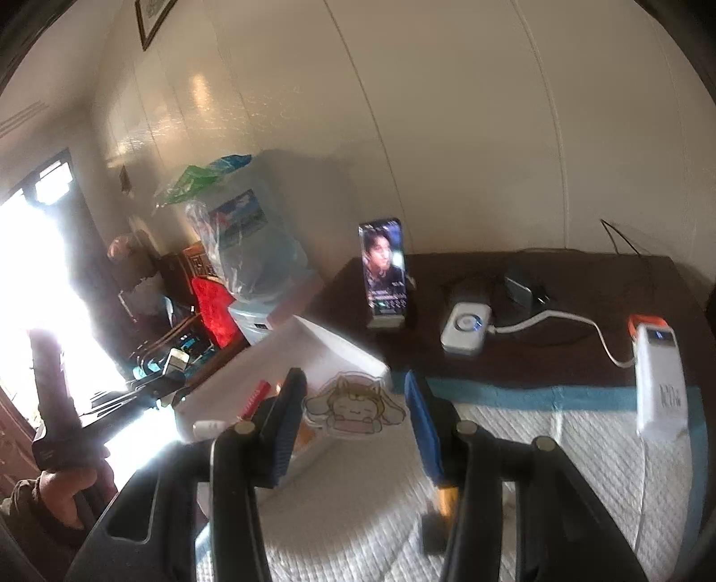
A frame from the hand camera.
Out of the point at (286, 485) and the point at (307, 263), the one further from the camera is the point at (307, 263).
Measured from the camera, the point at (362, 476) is 10 in away.
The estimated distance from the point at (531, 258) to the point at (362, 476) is 20 in.
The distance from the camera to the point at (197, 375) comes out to 34 in.
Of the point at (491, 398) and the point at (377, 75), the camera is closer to the point at (491, 398).
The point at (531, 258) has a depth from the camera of 19 in.
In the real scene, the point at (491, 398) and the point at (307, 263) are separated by 27 in, point to point.
